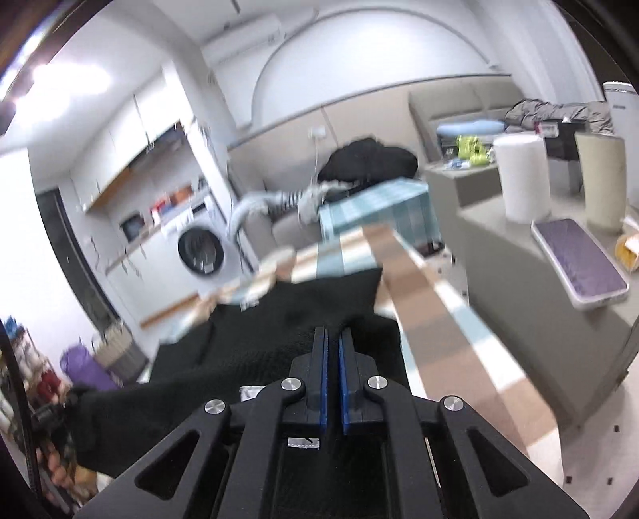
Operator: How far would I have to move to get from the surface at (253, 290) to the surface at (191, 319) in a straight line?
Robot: 21.6cm.
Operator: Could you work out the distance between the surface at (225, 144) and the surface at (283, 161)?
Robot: 66.8cm.
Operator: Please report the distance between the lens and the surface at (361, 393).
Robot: 7.8cm.
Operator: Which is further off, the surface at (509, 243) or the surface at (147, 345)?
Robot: The surface at (147, 345).
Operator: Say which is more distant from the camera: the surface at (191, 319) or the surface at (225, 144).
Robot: The surface at (225, 144).
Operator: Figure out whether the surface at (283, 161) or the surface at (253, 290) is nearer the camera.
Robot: The surface at (253, 290).
